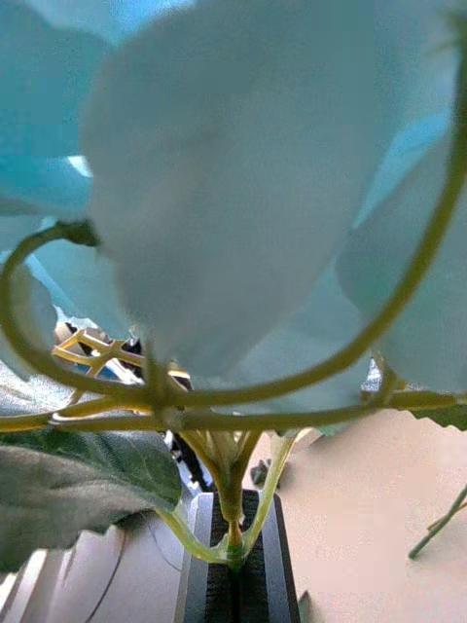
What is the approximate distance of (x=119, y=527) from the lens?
2.364m

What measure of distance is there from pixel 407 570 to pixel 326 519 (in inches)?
5.00

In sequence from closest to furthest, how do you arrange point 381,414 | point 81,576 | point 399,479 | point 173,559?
point 399,479, point 381,414, point 173,559, point 81,576

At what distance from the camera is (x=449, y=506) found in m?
0.416

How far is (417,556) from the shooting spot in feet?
1.320

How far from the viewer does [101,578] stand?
209.6cm

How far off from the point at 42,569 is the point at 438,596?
9.979ft

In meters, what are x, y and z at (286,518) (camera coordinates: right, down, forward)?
(0.086, 0.303, 0.561)

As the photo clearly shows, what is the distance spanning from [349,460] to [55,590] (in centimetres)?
267.0

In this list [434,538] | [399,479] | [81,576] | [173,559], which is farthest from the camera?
[81,576]

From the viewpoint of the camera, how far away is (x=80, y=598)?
2104mm

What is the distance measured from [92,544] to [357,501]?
253.2 centimetres

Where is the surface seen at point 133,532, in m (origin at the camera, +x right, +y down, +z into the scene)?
(-0.552, 1.283, 2.209)

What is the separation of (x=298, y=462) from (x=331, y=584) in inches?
7.83

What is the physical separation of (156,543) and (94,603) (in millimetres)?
440

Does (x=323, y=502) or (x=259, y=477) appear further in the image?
(x=259, y=477)

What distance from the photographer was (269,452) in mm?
694

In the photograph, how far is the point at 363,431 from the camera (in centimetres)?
58.2

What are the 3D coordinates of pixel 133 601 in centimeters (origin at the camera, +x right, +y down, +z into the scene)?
(-44.8, 136.2, 178.5)

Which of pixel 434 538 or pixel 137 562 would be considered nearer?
pixel 434 538

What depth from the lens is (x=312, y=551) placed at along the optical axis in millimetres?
491

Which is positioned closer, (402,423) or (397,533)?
(397,533)

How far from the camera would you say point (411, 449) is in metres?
0.503
